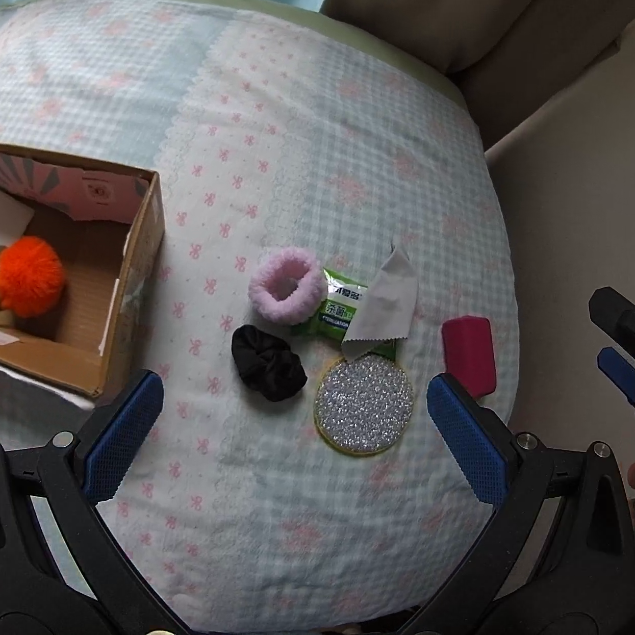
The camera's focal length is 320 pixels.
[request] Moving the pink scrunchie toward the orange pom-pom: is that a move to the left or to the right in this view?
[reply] left
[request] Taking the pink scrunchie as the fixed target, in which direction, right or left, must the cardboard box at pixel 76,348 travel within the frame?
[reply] right
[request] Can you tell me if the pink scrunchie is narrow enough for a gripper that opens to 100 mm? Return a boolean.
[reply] true
